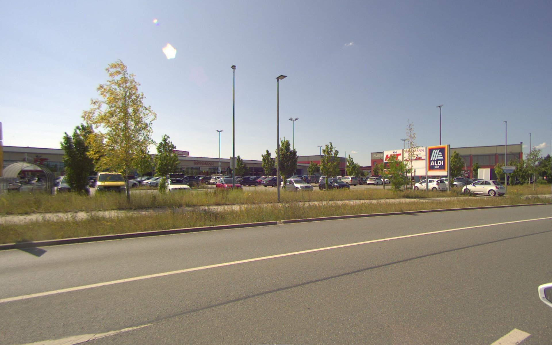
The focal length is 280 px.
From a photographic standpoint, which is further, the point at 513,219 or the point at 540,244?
the point at 513,219

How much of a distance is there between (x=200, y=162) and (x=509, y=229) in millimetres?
76822

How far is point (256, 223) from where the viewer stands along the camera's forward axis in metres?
9.36

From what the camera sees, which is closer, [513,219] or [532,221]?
[532,221]

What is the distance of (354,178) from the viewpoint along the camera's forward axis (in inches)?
1838

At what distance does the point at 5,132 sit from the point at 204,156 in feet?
226

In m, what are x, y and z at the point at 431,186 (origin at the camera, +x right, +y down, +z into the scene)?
(16.05, 1.18, 29.60)

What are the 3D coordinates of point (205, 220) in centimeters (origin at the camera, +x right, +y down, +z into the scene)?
(-229, 141, 897)

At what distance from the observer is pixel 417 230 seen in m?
8.11

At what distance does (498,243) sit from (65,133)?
2104 centimetres

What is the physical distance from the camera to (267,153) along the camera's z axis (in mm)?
48322

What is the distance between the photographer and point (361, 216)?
11.2 meters

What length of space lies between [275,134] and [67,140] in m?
12.5

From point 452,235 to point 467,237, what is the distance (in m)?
0.36

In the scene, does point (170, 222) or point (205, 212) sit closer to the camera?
point (170, 222)

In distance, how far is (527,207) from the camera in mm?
15247

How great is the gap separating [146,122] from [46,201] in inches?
209

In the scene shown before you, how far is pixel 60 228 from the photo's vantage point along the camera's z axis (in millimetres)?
7193

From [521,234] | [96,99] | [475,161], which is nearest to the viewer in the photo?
[521,234]

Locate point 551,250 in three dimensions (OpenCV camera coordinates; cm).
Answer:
(571, 152, 591)

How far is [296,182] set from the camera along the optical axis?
29.6 meters

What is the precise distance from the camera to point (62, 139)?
56.2 ft

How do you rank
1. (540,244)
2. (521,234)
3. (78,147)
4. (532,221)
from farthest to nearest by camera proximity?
1. (78,147)
2. (532,221)
3. (521,234)
4. (540,244)
